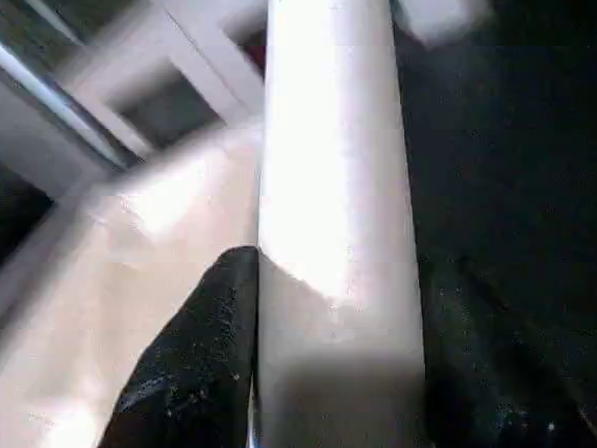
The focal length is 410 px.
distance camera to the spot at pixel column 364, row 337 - 80 millimeters
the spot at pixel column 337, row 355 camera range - 79 millimeters
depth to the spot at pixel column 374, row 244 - 87 millimeters
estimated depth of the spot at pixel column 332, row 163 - 93 millimeters
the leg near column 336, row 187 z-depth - 91 millimeters
